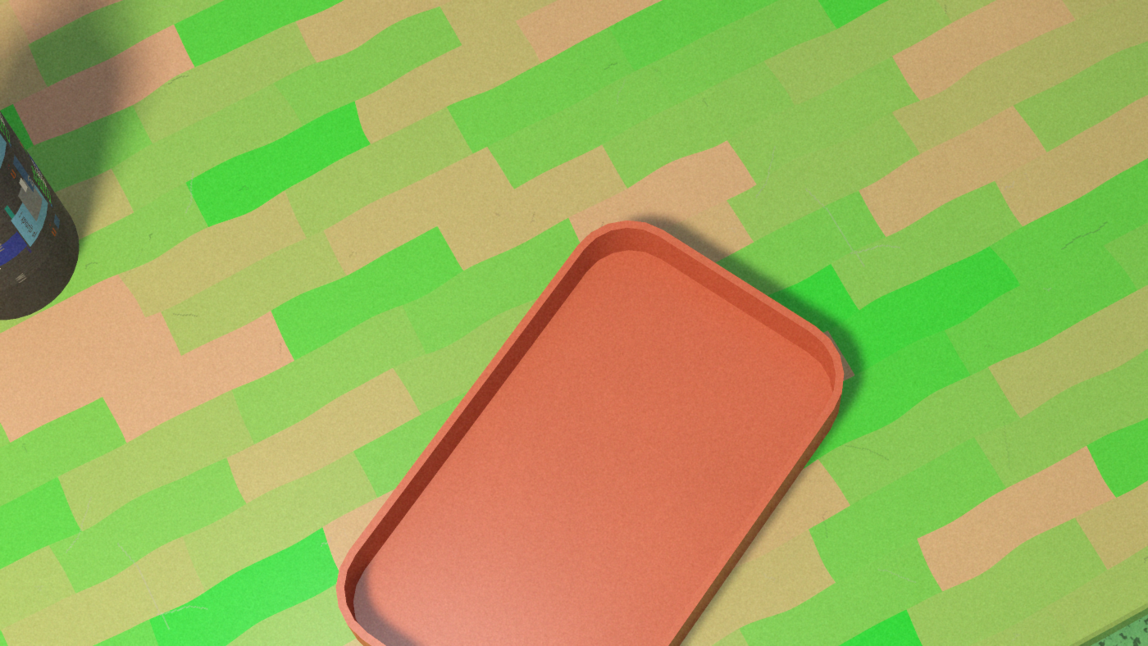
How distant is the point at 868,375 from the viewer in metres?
1.198

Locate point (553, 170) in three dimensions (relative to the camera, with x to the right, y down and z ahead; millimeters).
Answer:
(-11, -81, 1246)

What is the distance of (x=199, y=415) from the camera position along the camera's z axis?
121.1 centimetres

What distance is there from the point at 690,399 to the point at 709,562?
3.37 inches

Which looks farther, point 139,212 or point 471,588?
point 139,212

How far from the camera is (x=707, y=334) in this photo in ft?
3.962

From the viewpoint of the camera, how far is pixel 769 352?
1.202 metres

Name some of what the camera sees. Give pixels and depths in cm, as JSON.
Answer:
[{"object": "tray", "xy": [600, 461], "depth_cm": 118.8}]

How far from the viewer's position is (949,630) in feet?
3.780

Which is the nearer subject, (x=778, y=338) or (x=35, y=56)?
(x=778, y=338)

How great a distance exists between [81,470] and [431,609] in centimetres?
19.7

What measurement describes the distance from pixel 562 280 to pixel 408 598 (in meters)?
0.177

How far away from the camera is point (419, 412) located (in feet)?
3.953

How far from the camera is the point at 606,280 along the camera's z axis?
1220mm

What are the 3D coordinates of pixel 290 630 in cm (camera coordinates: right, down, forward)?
(-14.1, 15.3, 117.0)

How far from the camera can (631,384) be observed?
47.27 inches

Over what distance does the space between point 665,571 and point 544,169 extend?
22.9 cm
